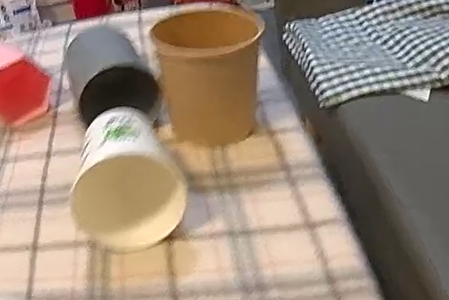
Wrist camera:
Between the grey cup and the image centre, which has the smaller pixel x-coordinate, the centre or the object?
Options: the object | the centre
the object
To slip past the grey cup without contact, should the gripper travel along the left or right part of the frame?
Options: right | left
right
